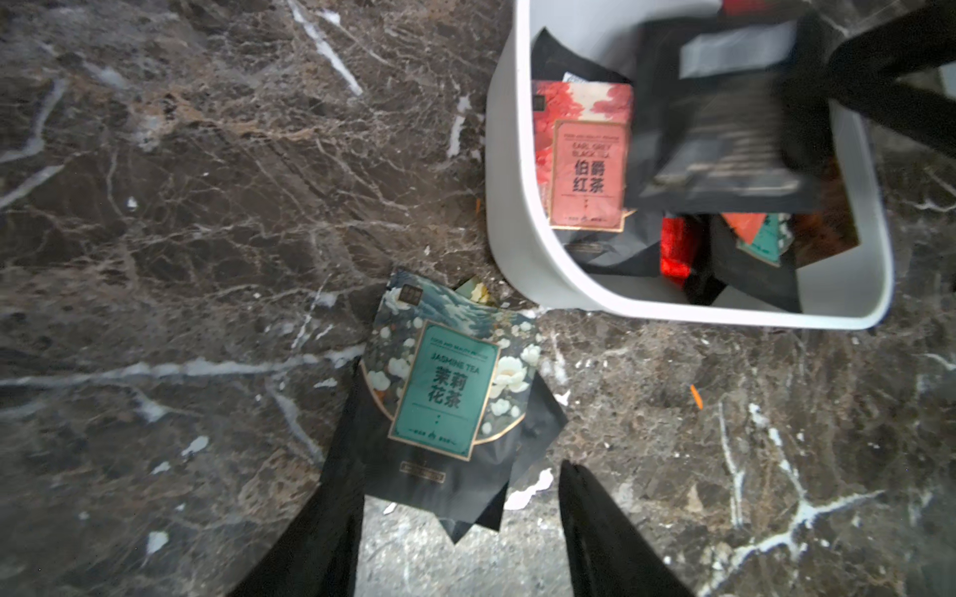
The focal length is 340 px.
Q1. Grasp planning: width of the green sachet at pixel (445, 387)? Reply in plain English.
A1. I'd estimate 7.7 centimeters.

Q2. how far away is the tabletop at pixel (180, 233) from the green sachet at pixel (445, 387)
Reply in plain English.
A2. Around 12.5 centimeters, point to point.

